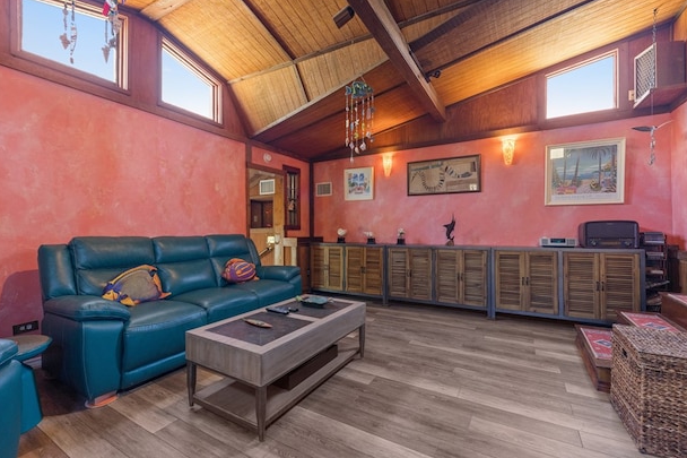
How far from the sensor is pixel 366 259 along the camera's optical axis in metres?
4.34

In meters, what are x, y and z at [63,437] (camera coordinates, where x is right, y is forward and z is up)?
(-1.49, 1.52, -1.11)

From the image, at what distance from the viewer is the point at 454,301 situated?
3726 millimetres

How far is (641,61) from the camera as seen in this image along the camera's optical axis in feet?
10.1

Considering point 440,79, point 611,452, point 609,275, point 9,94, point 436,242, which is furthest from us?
point 436,242

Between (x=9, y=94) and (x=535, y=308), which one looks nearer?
(x=9, y=94)

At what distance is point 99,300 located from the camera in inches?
73.2

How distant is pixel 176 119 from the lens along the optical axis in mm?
3325

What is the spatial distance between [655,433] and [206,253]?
373 centimetres

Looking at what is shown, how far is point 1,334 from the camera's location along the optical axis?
2189 mm

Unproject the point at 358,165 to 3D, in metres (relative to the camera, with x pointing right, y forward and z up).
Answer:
(0.28, 4.99, 1.13)

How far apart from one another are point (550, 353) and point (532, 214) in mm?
1936

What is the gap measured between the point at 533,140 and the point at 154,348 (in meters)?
4.74

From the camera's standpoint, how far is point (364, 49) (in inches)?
114

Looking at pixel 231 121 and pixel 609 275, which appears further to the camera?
pixel 231 121

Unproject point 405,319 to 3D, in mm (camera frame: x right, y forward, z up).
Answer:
(774, 3505, -1128)

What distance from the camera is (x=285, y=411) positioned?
65.9 inches

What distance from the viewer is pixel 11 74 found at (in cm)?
222

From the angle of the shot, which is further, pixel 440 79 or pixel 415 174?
pixel 415 174

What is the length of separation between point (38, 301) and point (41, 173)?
106cm

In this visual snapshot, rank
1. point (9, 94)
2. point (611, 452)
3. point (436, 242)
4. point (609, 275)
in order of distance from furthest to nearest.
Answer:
point (436, 242)
point (609, 275)
point (9, 94)
point (611, 452)

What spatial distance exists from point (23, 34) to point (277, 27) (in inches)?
81.8

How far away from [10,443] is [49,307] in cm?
103
